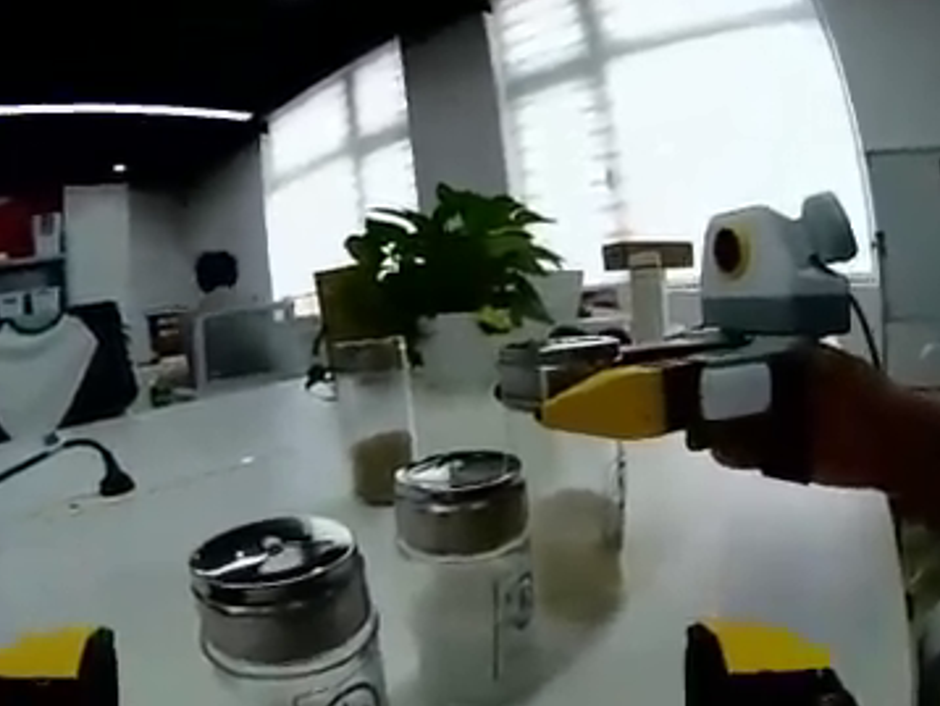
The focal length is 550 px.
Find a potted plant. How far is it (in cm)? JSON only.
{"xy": [445, 279], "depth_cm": 96.1}
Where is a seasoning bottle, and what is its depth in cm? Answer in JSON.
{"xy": [279, 591], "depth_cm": 11.1}
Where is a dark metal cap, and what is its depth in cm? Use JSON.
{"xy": [460, 502], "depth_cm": 16.6}
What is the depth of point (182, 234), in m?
5.049
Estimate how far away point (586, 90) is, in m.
2.261
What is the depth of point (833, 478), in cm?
20.7
